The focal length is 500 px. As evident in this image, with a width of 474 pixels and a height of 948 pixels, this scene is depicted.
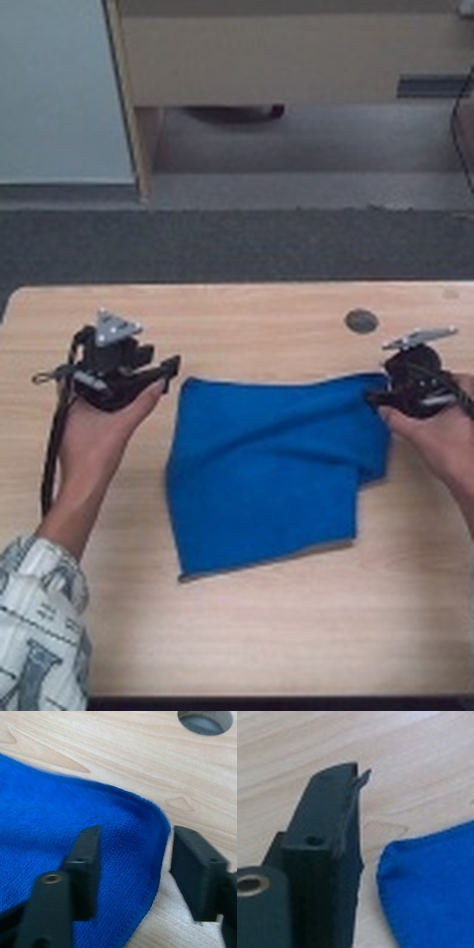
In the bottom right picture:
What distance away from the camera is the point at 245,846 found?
0.241m

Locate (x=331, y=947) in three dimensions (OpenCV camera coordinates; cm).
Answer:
(-0.3, 1.8, 7.9)

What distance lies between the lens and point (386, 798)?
25.6cm

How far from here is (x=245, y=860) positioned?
0.776ft

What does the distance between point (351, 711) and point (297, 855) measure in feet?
0.753

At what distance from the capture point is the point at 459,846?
0.776ft

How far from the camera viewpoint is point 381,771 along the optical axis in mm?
266

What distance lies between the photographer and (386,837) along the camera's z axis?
243mm

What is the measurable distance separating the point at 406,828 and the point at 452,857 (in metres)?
0.028

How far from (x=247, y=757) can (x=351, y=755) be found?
0.187 ft

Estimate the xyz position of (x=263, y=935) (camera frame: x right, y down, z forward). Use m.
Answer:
(-0.011, 0.012, 0.061)

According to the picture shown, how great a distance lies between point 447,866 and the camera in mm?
230

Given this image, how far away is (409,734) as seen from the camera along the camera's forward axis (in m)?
0.281

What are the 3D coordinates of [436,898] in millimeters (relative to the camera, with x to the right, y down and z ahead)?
(36, 30, 221)

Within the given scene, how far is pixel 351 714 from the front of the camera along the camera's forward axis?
0.290 metres
